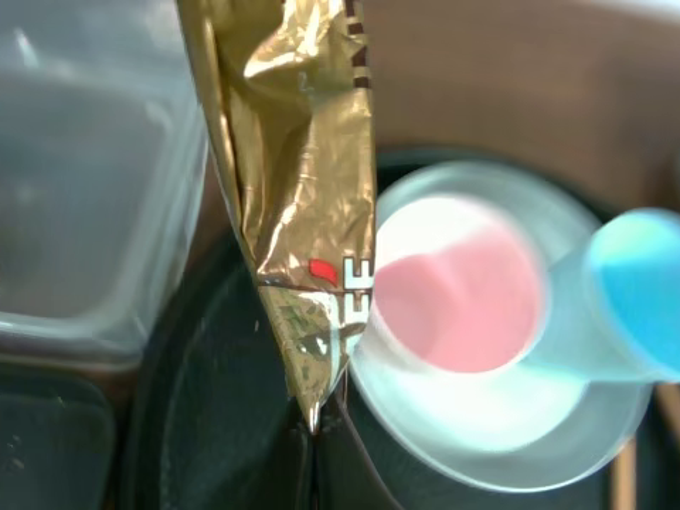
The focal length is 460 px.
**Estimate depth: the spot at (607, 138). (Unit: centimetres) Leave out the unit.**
37

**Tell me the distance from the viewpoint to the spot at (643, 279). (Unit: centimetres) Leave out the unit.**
24

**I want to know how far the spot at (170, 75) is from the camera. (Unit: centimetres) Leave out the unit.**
29

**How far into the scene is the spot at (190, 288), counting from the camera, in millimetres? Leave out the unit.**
237

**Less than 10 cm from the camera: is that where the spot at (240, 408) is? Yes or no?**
no

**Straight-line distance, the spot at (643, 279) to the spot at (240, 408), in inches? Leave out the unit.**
9

